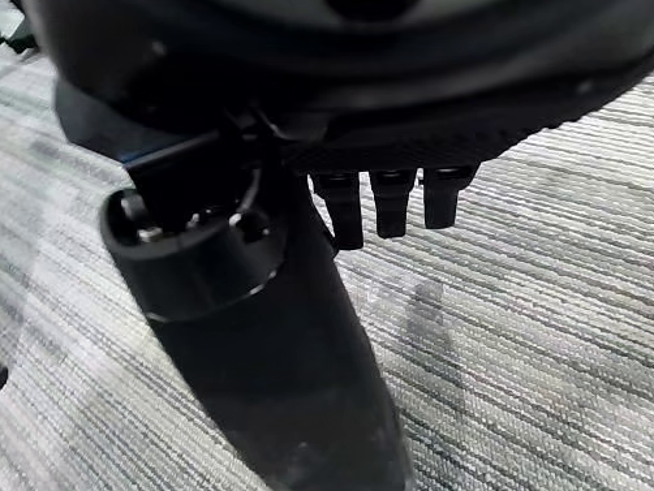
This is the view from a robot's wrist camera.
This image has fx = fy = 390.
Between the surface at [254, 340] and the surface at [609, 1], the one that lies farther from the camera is the surface at [254, 340].
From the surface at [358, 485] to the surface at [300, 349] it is 0.04 metres.
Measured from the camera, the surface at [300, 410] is 0.07 metres away.
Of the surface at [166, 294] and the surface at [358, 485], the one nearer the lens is the surface at [166, 294].
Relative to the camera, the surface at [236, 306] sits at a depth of 0.06 metres.
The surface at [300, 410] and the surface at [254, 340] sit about 0.02 metres from each other.
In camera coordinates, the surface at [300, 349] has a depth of 0.07 metres.
